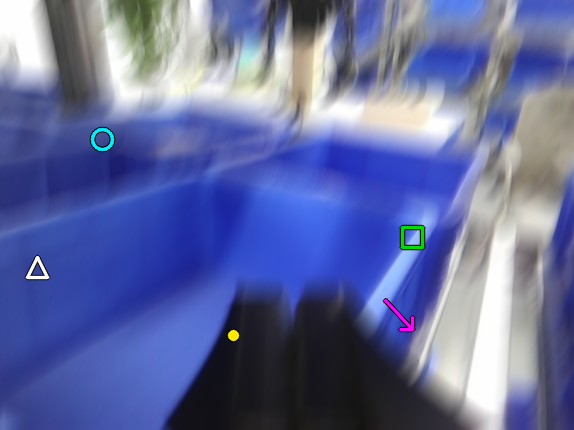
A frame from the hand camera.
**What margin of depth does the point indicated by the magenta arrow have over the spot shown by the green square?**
11.9 centimetres

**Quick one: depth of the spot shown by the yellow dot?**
9.6 centimetres

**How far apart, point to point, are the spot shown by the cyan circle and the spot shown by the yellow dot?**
60.1 centimetres

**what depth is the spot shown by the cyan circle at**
63.1 centimetres

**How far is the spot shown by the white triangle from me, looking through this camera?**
38.1 centimetres

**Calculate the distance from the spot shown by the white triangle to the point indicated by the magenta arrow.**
41.0 centimetres

